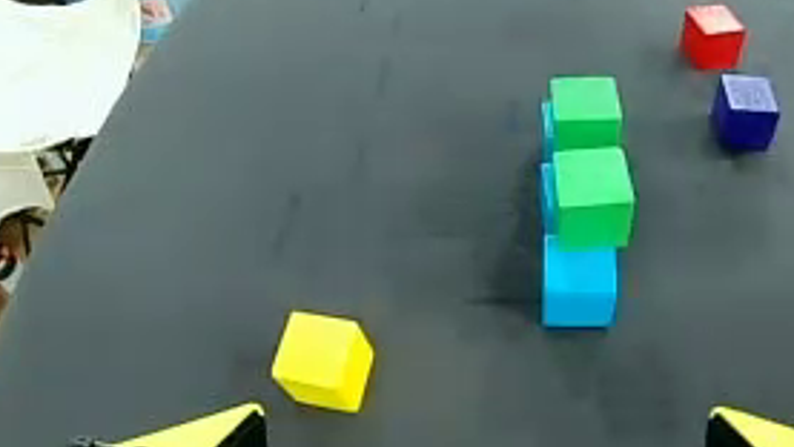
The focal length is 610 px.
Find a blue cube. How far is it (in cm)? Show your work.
Position in the image: (580, 276)
Edges: (543, 282), (614, 282)
Size in the image = 614 − 543 = 71 px
Physical size ≈ 3.0 cm
Depth = focal length × physical size / size in the image = 610 × 3.0 / 71 = 25.8 cm
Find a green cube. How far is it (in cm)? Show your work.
Position in the image: (591, 190)
Edges: (592, 151), (597, 248)
Size in the image = √((597 − 592)² + (248 − 151)²) = 97 px
Physical size ≈ 4.0 cm
Depth = focal length × physical size / size in the image = 610 × 4.0 / 97 = 25.2 cm
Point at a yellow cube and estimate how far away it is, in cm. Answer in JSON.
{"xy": [325, 353], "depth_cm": 23.2}
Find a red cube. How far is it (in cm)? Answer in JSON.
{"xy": [715, 38], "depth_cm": 35.3}
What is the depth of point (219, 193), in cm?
33.4
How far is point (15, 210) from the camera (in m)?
1.00
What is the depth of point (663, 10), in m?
0.42
